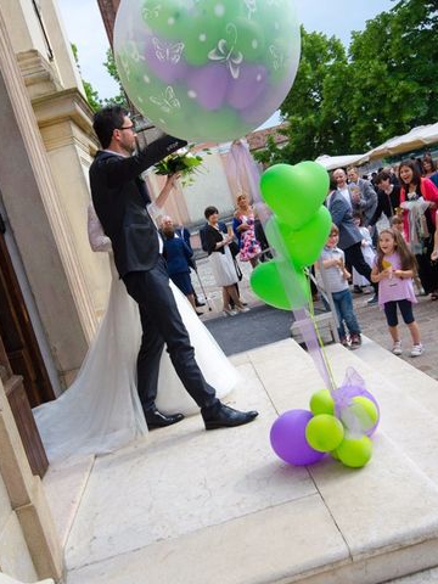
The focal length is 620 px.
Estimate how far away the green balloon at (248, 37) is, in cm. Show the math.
Edge pixels: (250, 18), (250, 62)
Actual span ≈ 16.7 cm
Span in the image = 62 − 18 = 44 px
Distance from the camera = focal length × actual span ÷ span in the image = 620 × 16.7 ÷ 44 = 235.3 cm
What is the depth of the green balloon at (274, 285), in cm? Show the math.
Edge pixels: (250, 285), (309, 285)
Actual span ≈ 29.3 cm
Span in the image = 309 − 250 = 59 px
Distance from the camera = focal length × actual span ÷ span in the image = 620 × 29.3 ÷ 59 = 307.9 cm
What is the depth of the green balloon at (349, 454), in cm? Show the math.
Edge pixels: (331, 452), (372, 452)
Actual span ≈ 18.6 cm
Span in the image = 372 − 331 = 41 px
Distance from the camera = focal length × actual span ÷ span in the image = 620 × 18.6 ÷ 41 = 281.3 cm
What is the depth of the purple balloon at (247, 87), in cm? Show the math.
Edge pixels: (263, 66), (233, 108)
Actual span ≈ 20.9 cm
Span in the image = √((263 − 233)² + (108 − 66)²) = 52 px
Distance from the camera = focal length × actual span ÷ span in the image = 620 × 20.9 ÷ 52 = 249.2 cm
